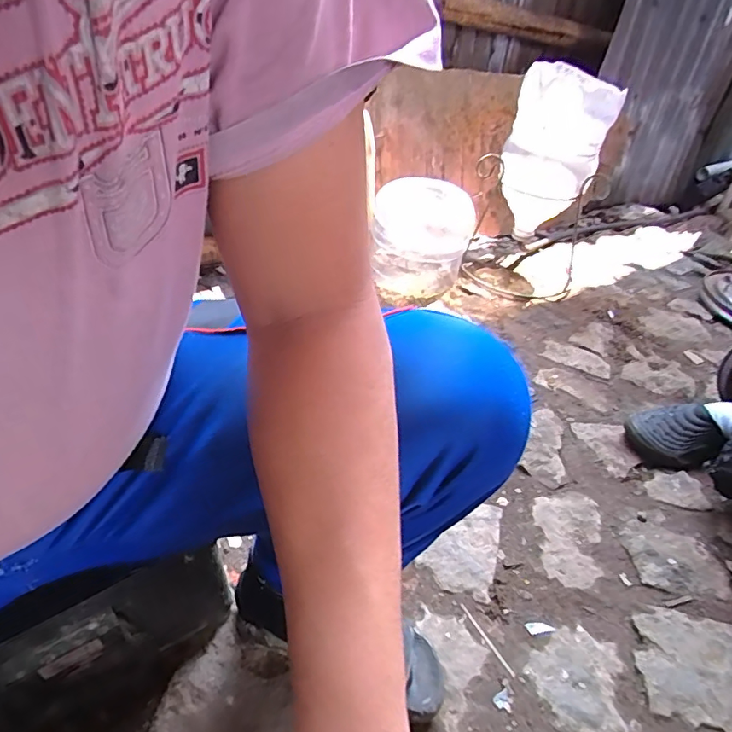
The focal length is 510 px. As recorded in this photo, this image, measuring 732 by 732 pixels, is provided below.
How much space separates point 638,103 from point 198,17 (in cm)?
176.1

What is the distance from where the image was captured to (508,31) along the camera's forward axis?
143.4 centimetres

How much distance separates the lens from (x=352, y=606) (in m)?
0.261

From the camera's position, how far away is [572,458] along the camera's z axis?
3.277ft

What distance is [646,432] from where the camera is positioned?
1.018m

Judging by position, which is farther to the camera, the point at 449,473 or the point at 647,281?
the point at 647,281

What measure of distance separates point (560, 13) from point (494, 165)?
484mm

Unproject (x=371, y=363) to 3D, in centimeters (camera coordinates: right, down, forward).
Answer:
(0.3, -0.1, 29.9)

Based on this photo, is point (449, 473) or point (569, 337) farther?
point (569, 337)

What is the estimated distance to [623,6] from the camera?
1.405 metres

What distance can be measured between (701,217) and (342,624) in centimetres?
196.7

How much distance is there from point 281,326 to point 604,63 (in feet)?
5.508

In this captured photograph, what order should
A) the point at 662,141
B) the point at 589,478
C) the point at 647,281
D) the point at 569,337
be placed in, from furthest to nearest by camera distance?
the point at 662,141, the point at 647,281, the point at 569,337, the point at 589,478

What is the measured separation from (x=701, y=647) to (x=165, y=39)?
93.2 cm

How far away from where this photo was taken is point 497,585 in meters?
0.799

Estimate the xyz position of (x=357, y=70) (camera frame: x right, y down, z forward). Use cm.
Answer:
(-0.4, -12.8, 22.2)

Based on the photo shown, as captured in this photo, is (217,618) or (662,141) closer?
(217,618)

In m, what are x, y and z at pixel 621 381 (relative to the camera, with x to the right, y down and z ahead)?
(0.607, 0.038, 1.216)

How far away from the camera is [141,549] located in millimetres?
419

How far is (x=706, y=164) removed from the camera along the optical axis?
169.9 cm

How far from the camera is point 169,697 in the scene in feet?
2.073

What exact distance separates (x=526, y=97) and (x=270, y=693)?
1256 mm

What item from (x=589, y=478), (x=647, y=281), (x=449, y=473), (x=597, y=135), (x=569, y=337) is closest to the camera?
(x=449, y=473)
